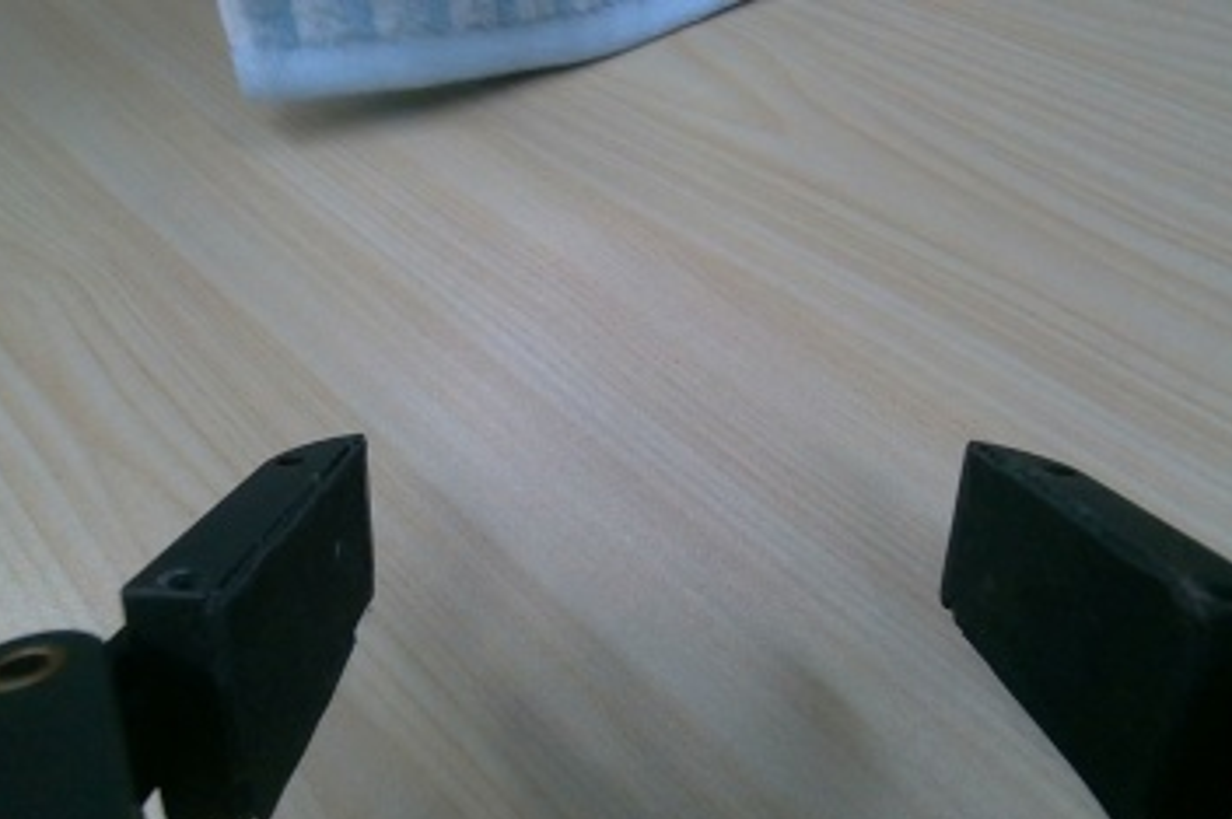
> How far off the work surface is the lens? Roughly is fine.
126 mm
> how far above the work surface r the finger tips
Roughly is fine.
27 mm
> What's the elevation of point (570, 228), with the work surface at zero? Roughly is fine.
0 mm
